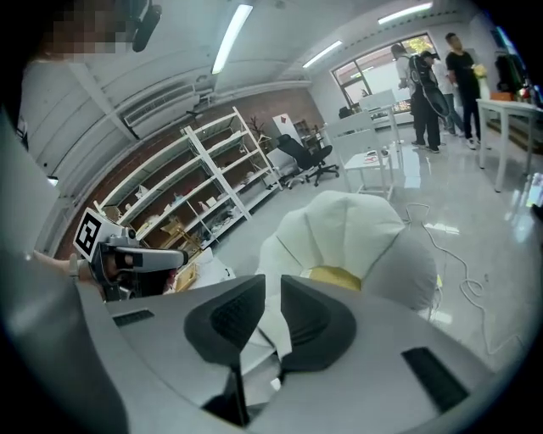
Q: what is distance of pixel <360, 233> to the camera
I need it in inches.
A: 16.9 in
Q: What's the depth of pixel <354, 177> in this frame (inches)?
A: 66.0 in
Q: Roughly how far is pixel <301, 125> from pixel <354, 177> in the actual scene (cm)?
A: 304.8 cm
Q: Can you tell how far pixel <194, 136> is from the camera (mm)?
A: 1759 mm
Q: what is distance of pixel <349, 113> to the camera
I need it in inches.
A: 131.4 in
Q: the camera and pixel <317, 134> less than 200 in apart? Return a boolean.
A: true
